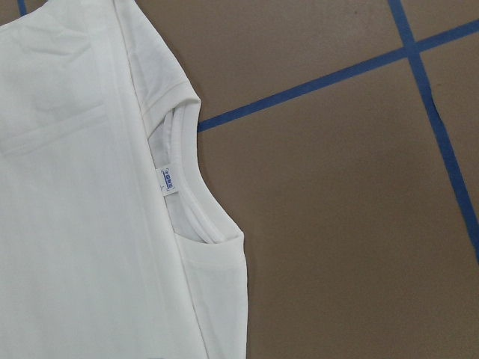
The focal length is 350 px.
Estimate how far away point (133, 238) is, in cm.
36.5
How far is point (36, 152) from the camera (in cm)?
40.9
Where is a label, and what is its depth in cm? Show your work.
Position in the image: (165, 173)
Edges: (163, 166), (170, 193)
Size in pixels = √((170 - 163)² + (193 - 166)²) = 28 px
Real size ≈ 2.9 cm
Distance = focal length × real size / size in pixels = 350 × 2.9 / 28 = 36.2 cm
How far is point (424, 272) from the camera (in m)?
0.296
